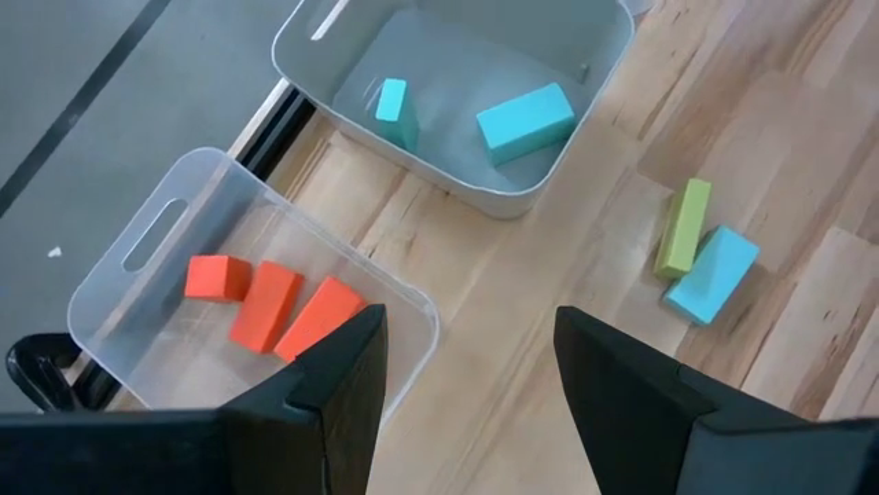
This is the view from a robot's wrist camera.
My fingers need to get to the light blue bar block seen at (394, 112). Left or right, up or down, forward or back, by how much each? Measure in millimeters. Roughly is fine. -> left 41 mm; up 42 mm; forward 201 mm
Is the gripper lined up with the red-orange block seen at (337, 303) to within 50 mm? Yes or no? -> no
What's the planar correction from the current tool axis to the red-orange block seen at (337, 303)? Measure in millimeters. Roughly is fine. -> left 79 mm; down 75 mm
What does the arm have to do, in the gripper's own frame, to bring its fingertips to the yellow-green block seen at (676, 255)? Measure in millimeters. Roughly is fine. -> right 136 mm; down 41 mm; forward 164 mm
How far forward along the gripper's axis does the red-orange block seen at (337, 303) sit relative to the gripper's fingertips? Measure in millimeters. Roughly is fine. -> 164 mm
